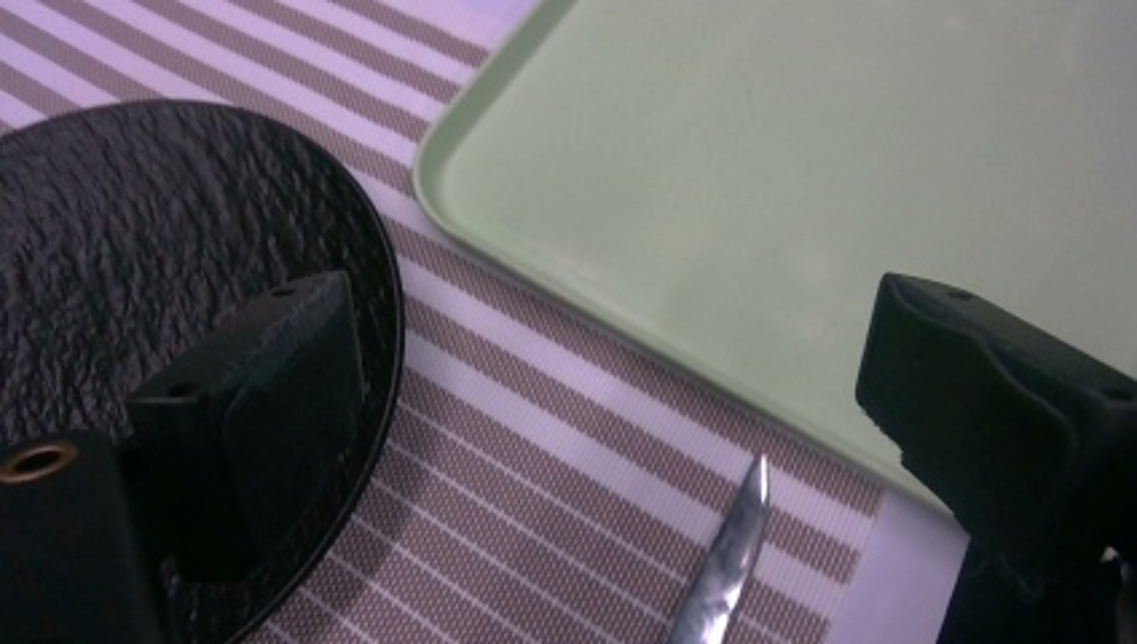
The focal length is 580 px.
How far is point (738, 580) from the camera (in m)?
0.177
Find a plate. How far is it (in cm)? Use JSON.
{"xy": [146, 269], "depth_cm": 21.2}
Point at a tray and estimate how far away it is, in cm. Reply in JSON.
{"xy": [808, 175], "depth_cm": 22.9}
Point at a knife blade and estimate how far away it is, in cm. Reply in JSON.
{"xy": [730, 564], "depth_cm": 17.8}
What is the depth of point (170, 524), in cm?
6.3
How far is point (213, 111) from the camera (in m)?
0.226
